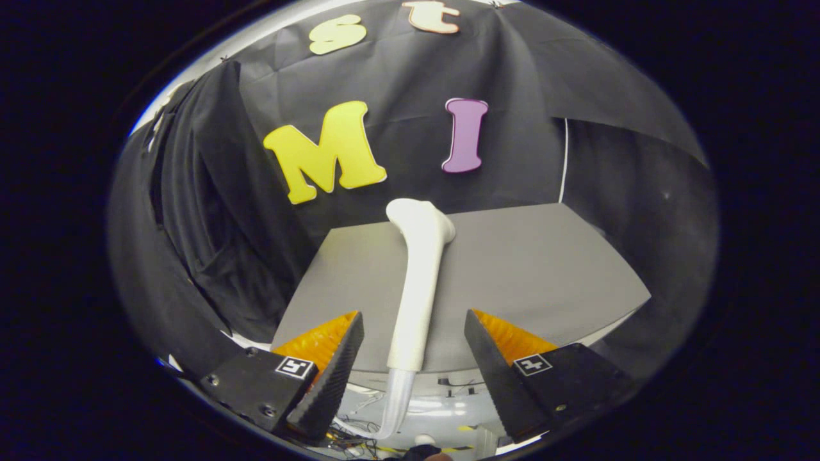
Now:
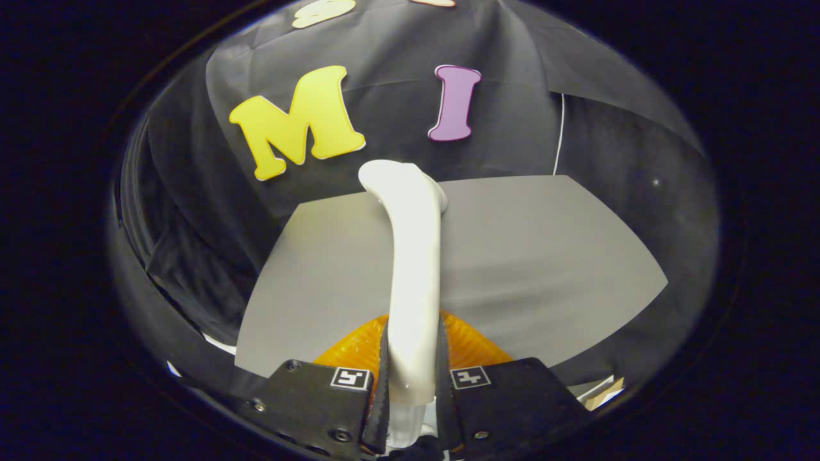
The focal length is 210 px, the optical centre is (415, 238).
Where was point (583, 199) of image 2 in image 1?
[577, 222]
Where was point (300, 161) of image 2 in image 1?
[329, 189]
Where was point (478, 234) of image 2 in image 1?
[474, 256]
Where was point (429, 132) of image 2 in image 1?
[443, 164]
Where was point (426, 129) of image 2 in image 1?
[440, 162]
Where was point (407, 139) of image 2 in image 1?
[424, 170]
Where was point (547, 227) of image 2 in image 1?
[535, 249]
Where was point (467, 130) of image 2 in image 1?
[478, 161]
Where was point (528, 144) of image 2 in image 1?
[535, 170]
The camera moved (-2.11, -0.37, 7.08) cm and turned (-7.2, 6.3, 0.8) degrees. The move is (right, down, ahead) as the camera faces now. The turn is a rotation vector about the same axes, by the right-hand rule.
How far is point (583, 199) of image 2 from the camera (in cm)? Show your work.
In image 1: (577, 222)
Lens distortion: too large to triangulate
Depth by eye: about 29.6 cm
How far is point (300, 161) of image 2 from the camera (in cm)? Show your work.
In image 1: (329, 189)
Lens distortion: too large to triangulate
Depth by eye: about 47.9 cm
